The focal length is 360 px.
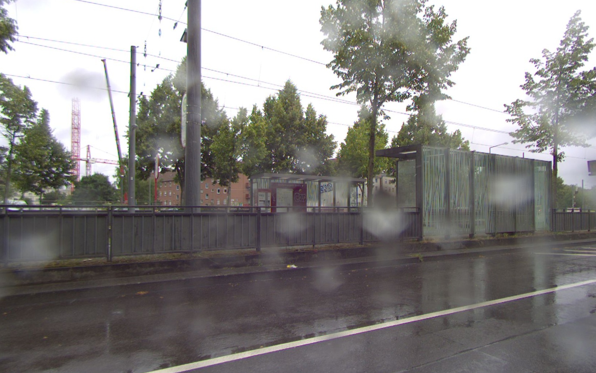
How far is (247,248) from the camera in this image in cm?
745

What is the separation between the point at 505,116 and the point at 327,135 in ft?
62.1

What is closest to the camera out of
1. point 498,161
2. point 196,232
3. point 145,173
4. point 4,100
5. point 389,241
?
point 196,232

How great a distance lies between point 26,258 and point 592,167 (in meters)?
24.5

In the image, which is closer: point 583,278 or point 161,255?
point 161,255

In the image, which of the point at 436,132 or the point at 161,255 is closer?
the point at 161,255

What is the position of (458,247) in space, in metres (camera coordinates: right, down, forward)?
(4.56, 1.67, 10.09)

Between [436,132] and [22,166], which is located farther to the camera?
[436,132]

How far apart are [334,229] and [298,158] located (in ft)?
87.9

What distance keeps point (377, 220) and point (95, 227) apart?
21.4 feet

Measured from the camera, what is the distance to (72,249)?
587 cm

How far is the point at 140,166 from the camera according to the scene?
2937 cm

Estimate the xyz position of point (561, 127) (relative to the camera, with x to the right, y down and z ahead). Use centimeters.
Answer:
(1039, -224, 1422)

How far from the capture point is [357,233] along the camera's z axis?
29.6 ft

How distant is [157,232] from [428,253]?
6688mm

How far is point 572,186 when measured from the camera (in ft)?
116

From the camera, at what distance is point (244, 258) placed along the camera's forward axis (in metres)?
7.24

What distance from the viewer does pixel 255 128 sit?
1982 cm

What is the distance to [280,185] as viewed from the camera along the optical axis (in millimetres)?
21748

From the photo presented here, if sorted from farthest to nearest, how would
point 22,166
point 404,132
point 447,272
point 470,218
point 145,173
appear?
point 404,132 → point 145,173 → point 22,166 → point 470,218 → point 447,272

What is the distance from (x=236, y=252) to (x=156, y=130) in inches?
928

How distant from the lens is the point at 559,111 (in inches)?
607

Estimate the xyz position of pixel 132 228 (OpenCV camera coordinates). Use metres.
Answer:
(-2.95, 0.73, 6.31)
